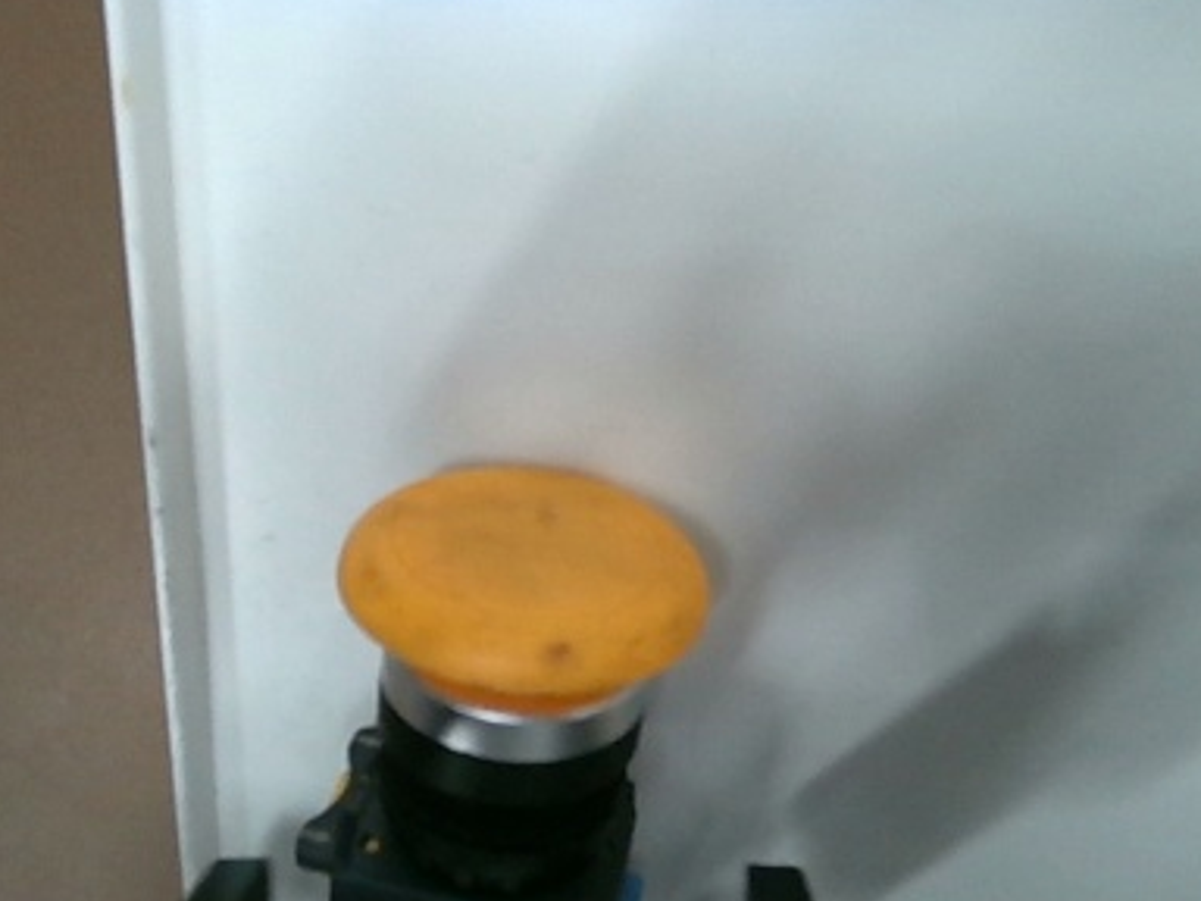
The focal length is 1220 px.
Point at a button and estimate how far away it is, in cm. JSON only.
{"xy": [514, 671], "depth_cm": 12.0}
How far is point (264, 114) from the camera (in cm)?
13.5
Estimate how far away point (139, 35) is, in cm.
13.0
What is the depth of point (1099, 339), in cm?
13.0
